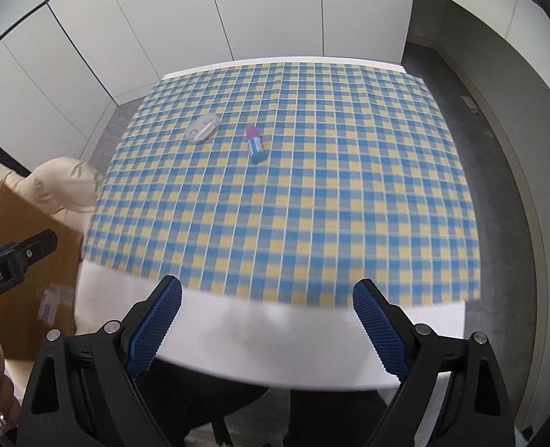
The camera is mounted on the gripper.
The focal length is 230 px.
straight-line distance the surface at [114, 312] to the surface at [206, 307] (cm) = 14.3
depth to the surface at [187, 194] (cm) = 29.0
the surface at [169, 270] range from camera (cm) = 25.6
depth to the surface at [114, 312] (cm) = 24.2
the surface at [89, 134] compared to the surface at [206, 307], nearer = surface at [206, 307]
